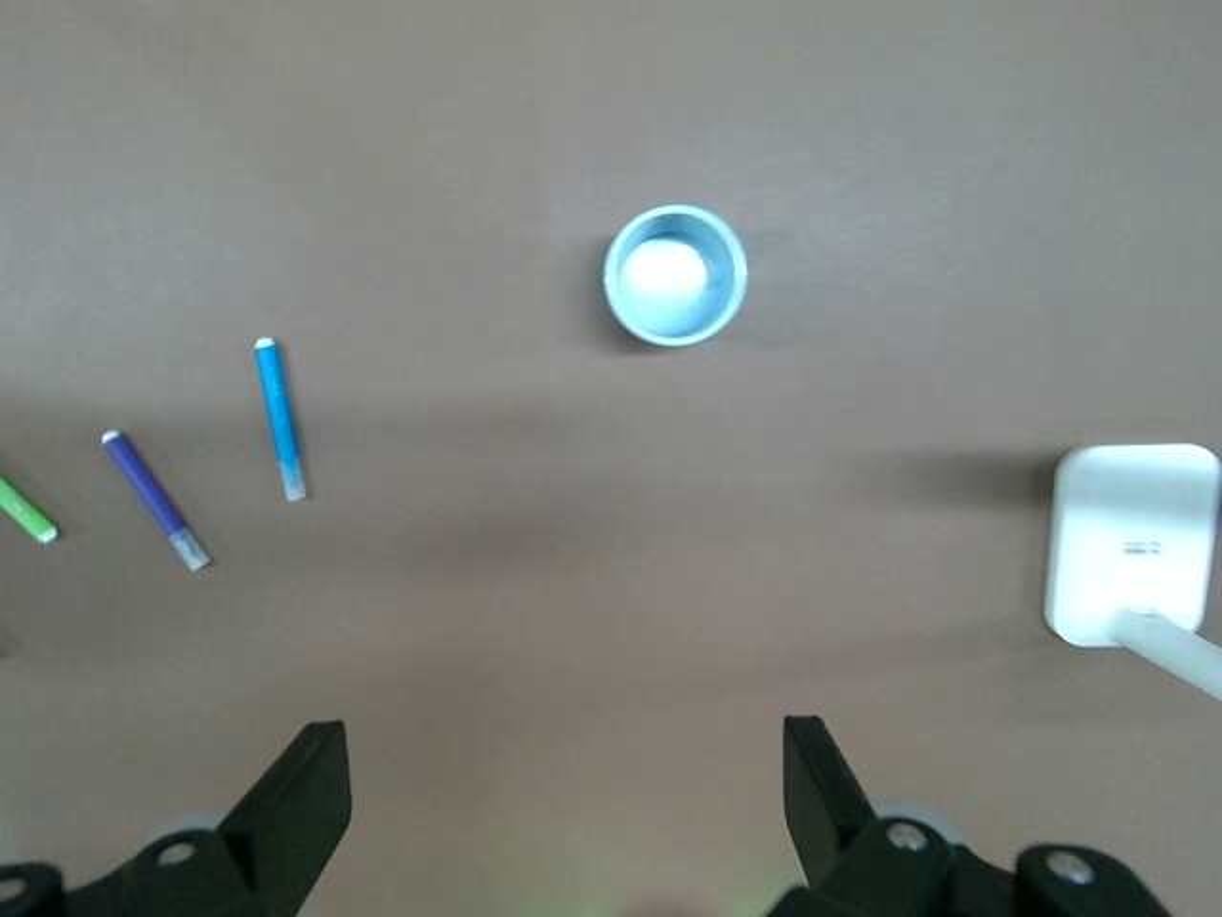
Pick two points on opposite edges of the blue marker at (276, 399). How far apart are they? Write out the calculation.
Physical span ≈ 13.2 cm
Endpoints: (264, 339), (297, 498)
Span in the image = √((297 - 264)² + (498 - 339)²) = 162 px
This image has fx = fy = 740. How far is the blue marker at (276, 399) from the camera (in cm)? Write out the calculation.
Depth = focal length · physical span / span in the image = 740 · 13.2 / 162 = 60.3 cm
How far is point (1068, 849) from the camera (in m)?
0.098
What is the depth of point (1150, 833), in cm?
66.0
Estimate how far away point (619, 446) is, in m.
0.604
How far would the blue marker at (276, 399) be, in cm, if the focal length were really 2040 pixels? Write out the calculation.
Depth = focal length · physical span / span in the image = 2040 · 13.2 / 162 = 166.2 cm
